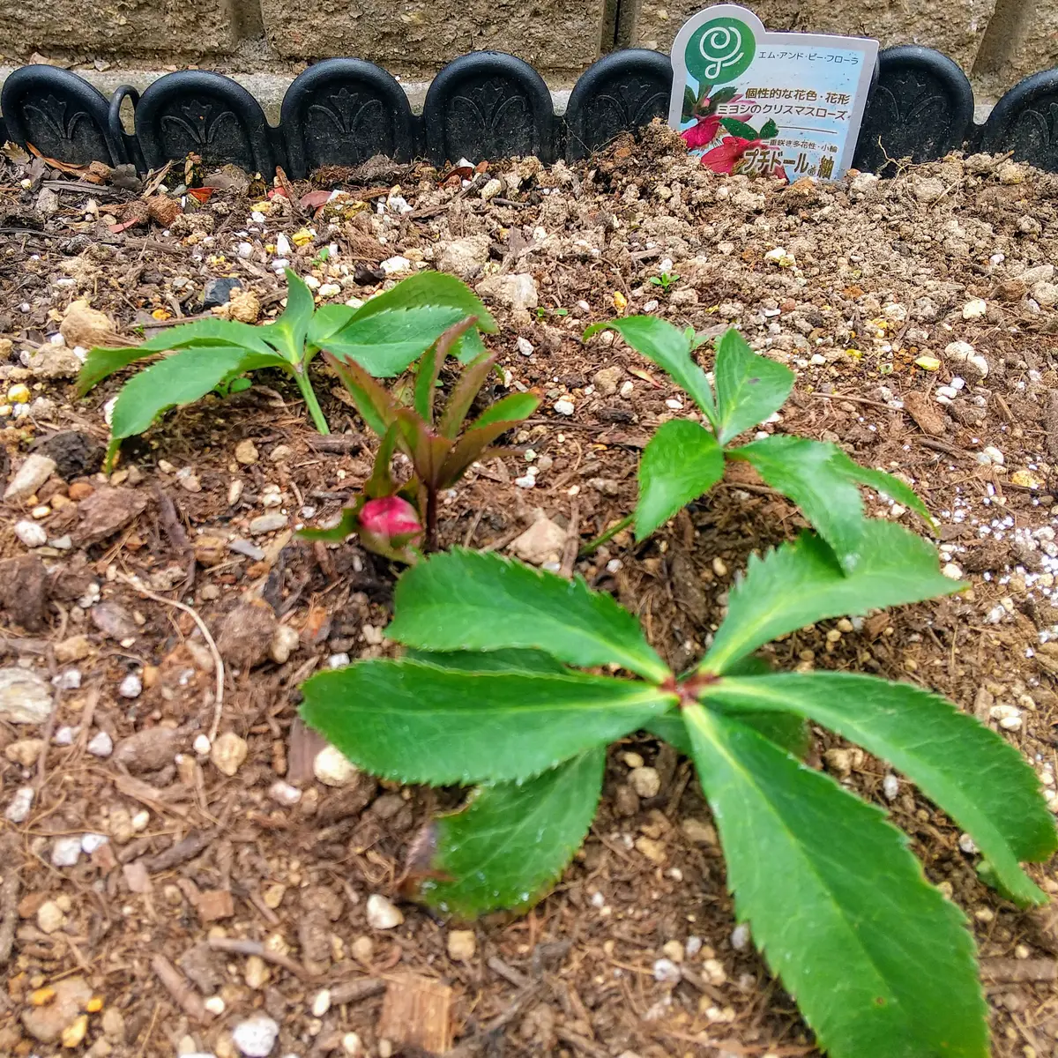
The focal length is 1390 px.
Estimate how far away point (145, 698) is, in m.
0.363
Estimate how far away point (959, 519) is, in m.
0.427
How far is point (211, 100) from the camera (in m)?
0.542
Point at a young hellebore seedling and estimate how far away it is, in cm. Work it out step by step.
Position in the image: (286, 348)
Opposite edges: (80, 392), (480, 303)
Size in the image = √((480 − 80)² + (392 − 303)²) = 410 px
True size ≈ 12.3 cm
Depth = focal length × true size ÷ size in the image = 1390 × 12.3 ÷ 410 = 41.7 cm
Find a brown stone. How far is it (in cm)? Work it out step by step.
Position in the image: (107, 513)
Opposite edges: (78, 532), (138, 493)
Size in the image = √((138 − 78)² + (532 − 493)²) = 72 px
True size ≈ 2.1 cm
Depth = focal length × true size ÷ size in the image = 1390 × 2.1 ÷ 72 = 40.5 cm
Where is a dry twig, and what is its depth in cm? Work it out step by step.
Position in the image: (208, 642)
Opposite edges: (120, 572), (219, 729)
Size in the image = √((219 − 120)² + (729 − 572)²) = 186 px
True size ≈ 4.9 cm
Depth = focal length × true size ÷ size in the image = 1390 × 4.9 ÷ 186 = 36.6 cm
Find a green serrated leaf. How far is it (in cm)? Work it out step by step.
Position in the image: (470, 719)
Opposite edges: (305, 719), (673, 700)
Size in the image = √((673 − 305)² + (719 − 700)²) = 368 px
True size ≈ 8.8 cm
Depth = focal length × true size ÷ size in the image = 1390 × 8.8 ÷ 368 = 33.2 cm
